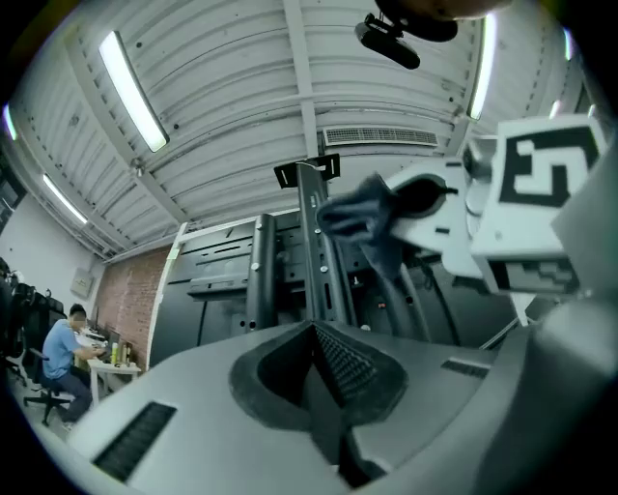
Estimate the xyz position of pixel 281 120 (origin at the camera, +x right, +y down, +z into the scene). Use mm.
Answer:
(-259, -1196, 1090)

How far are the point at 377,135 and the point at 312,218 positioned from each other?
4.434 ft

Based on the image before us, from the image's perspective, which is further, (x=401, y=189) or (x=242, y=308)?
(x=242, y=308)

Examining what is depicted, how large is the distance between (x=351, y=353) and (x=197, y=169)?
2067 millimetres

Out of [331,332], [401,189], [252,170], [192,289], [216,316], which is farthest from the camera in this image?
[252,170]

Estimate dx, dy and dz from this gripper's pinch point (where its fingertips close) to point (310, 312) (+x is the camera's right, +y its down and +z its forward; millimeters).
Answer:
(-6, 48, 109)

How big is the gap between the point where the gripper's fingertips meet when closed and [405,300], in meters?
0.13

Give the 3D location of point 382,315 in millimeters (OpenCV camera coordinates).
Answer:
(134, 123, 237)

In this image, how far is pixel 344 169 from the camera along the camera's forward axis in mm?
1290

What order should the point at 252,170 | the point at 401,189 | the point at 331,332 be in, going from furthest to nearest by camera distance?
the point at 252,170
the point at 401,189
the point at 331,332

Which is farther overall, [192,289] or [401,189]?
[192,289]

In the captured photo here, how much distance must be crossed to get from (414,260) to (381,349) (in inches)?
9.54

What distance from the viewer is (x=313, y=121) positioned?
99.2 centimetres

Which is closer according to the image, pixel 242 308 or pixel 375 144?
pixel 242 308

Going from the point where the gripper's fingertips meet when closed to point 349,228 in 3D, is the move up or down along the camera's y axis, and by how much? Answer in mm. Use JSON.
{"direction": "up", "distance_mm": 71}

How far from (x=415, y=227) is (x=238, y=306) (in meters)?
0.37

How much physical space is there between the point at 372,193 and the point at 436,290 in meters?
0.33

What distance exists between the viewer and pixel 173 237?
5.553 feet

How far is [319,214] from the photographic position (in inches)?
5.32

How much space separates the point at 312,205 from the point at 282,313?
25.6cm

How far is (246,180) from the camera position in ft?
5.16

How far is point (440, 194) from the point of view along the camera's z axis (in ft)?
0.30

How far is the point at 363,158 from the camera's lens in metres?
1.20

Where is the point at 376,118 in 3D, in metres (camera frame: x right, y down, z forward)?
(0.657, -1.281, 1.076)

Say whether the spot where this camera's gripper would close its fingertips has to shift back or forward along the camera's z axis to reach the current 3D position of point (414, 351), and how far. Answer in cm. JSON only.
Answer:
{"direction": "back", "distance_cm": 5.7}

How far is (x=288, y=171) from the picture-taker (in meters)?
0.53

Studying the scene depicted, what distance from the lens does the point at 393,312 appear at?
17.1cm
